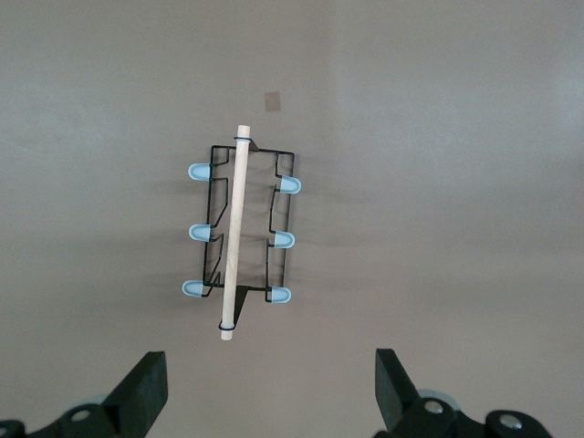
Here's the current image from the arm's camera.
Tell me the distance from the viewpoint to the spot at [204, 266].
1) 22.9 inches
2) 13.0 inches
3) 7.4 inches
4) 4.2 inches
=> 1
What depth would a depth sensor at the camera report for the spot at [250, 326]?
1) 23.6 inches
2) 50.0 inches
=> 1
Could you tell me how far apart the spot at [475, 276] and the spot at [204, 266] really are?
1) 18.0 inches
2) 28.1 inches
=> 1
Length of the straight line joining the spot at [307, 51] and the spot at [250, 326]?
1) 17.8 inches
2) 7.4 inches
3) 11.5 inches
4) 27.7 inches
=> 1
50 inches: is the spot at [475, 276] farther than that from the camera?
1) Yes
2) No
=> 2
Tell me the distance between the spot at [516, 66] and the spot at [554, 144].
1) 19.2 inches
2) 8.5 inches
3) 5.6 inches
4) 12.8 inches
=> 3
